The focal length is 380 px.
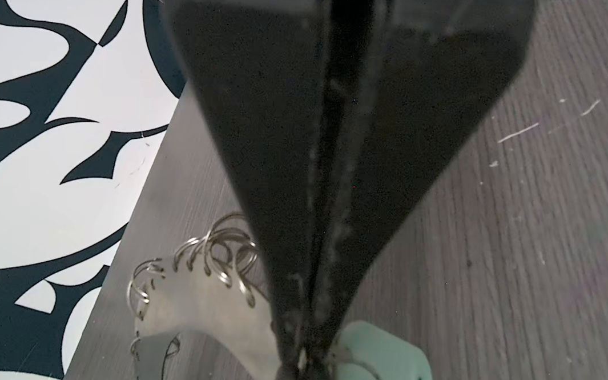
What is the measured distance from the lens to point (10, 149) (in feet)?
1.429

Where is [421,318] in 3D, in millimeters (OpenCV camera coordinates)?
(48, 49, 160)

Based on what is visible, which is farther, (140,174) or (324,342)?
(140,174)

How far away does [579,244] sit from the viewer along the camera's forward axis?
134 millimetres

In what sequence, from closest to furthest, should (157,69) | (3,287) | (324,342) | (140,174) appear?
(324,342) < (3,287) < (140,174) < (157,69)

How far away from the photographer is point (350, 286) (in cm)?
7.3

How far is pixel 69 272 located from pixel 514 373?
47.0 cm

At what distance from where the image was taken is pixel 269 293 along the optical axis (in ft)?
0.242

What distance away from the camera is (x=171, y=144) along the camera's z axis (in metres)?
0.501

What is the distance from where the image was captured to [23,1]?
0.478 metres

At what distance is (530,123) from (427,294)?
8.1cm

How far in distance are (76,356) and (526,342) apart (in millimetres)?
415

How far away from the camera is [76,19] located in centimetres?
52.4

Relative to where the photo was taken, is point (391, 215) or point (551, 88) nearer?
point (391, 215)

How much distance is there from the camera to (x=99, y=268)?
1.551 feet

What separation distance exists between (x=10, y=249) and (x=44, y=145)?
4.75 inches

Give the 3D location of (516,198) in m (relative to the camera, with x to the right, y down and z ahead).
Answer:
(0.085, 0.003, 0.155)
